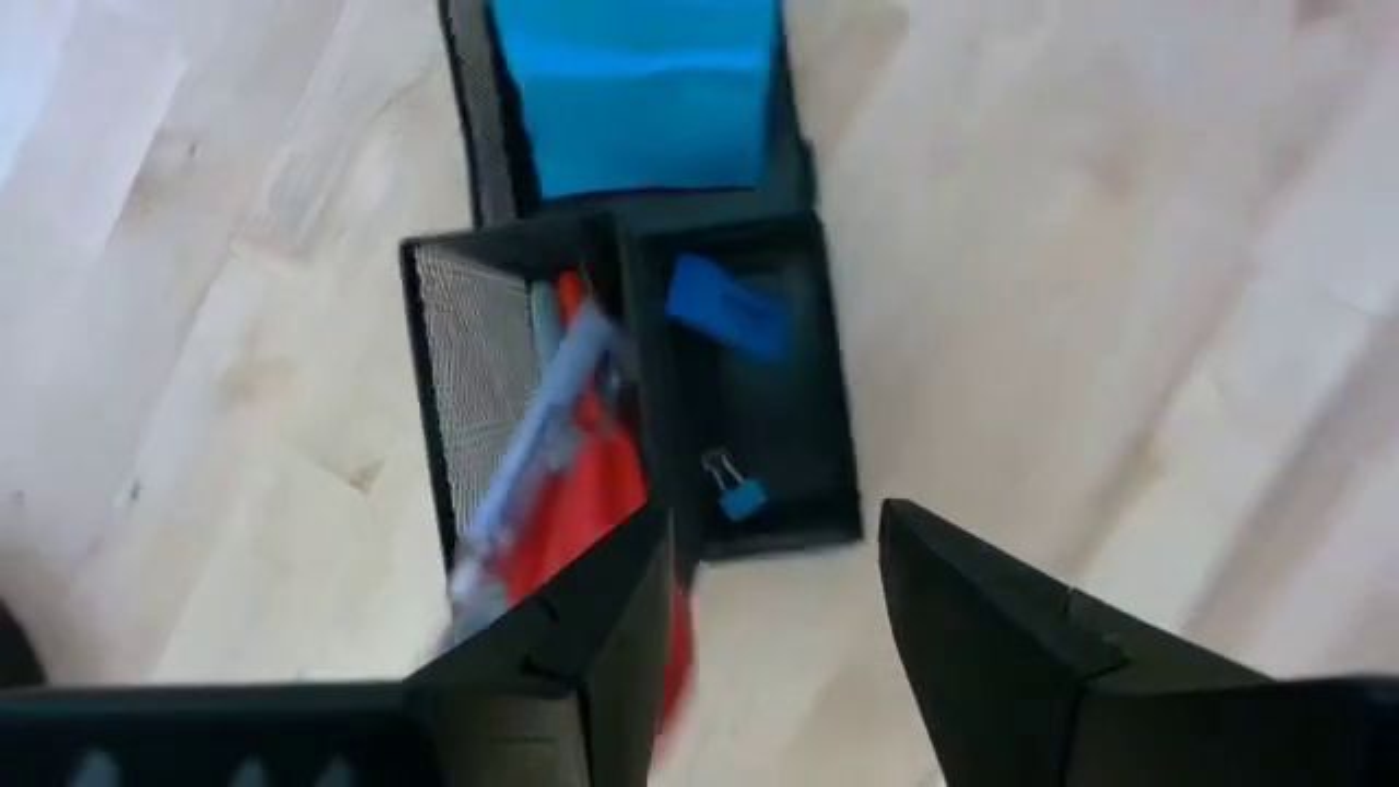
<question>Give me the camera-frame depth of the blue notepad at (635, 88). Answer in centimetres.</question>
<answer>20.3 cm</answer>
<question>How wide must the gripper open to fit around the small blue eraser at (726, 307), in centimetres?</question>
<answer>2.1 cm</answer>
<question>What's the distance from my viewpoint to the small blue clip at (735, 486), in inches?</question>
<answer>10.0 in</answer>
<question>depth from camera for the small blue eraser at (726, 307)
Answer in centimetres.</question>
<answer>23.7 cm</answer>
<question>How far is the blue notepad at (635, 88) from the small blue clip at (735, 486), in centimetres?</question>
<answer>13.5 cm</answer>
